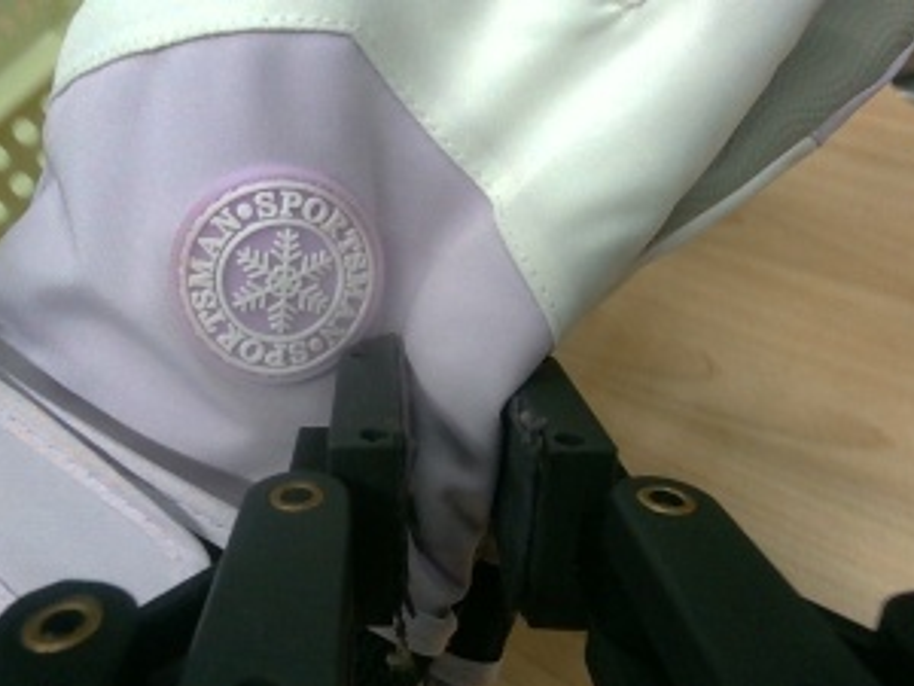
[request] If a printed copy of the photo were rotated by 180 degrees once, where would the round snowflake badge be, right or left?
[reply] right
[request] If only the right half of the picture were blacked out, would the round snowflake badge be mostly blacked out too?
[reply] no
